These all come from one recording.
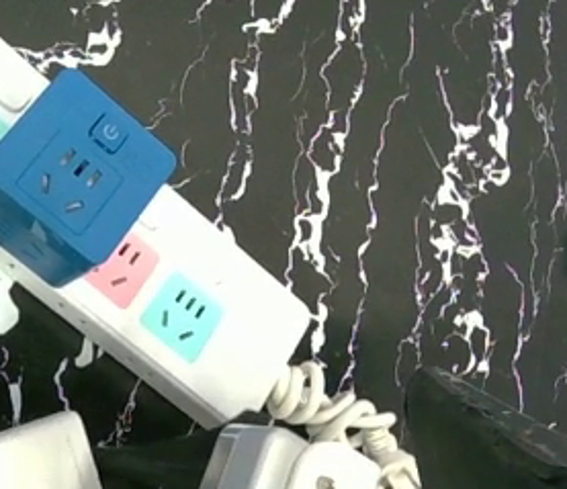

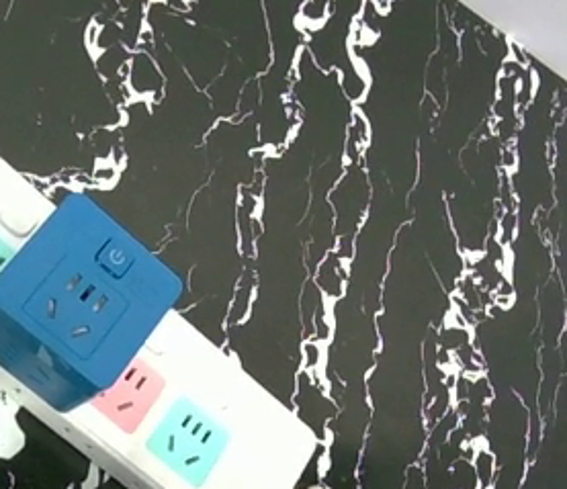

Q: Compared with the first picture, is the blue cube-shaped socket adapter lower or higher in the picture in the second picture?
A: lower
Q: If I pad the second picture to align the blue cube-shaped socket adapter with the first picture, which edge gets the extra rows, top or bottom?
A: bottom
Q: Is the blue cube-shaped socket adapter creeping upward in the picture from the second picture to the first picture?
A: yes
